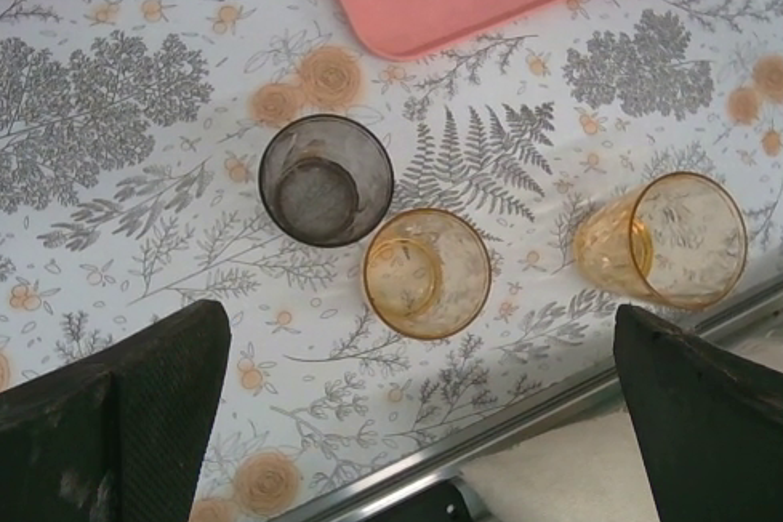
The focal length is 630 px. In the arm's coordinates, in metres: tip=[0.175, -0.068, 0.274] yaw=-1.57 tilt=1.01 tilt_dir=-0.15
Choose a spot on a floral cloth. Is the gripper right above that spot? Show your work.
Floral cloth: at (108, 71)
Where the gripper would land: (326, 312)
Error right in the picture ≈ -0.140 m
Error up in the picture ≈ 0.150 m
Picture right, in the arm's axes = (cos(yaw), sin(yaw)) = (cos(-1.57), sin(-1.57)) = (0.001, -1.000)
Picture up, in the arm's axes = (-sin(yaw), cos(yaw)) = (1.000, 0.001)
Move = error right × picture right + error up × picture up = -0.140 × (0.001, -1.000) + 0.150 × (1.000, 0.001) = (0.150, 0.140) m
New position = tip + move = (0.175, -0.068) + (0.150, 0.140) = (0.325, 0.072) m
Length of the move = √(0.150² + 0.140²) = 0.205 m
Lined up (within 0.02 m)? 0.205 ≥ 0.02, so no
